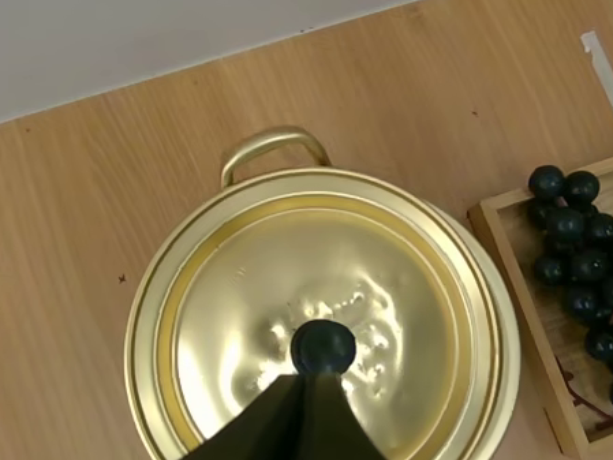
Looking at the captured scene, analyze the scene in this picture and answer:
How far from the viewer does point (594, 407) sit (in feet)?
0.973

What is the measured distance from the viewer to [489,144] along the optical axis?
345 millimetres

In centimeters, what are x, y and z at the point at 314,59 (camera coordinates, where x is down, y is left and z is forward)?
(-11.3, -0.6, 36.2)

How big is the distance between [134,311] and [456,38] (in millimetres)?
273

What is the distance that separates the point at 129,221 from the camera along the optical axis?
34.0 cm

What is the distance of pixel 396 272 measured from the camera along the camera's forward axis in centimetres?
25.5

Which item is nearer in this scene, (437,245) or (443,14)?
(437,245)

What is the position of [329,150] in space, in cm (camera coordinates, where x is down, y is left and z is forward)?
(-5.1, -1.6, 34.8)

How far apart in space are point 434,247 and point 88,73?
0.229m

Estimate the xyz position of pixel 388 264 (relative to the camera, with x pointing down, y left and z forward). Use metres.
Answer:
(0.017, -0.040, 0.256)

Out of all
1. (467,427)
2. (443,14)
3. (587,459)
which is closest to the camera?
(467,427)

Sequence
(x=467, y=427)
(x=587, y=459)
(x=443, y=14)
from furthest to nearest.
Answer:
(x=443, y=14), (x=587, y=459), (x=467, y=427)

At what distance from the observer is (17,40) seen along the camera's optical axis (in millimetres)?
291

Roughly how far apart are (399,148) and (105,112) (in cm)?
18.8

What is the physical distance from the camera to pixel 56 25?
11.35 inches

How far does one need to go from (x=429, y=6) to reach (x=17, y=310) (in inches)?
12.89

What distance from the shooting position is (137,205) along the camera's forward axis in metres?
0.342

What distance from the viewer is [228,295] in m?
0.253

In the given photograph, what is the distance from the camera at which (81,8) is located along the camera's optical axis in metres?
0.283

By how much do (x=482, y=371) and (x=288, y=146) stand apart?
0.186m

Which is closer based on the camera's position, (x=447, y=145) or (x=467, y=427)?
(x=467, y=427)

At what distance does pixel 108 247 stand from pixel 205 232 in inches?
4.38

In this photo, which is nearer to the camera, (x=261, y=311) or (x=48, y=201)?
(x=261, y=311)
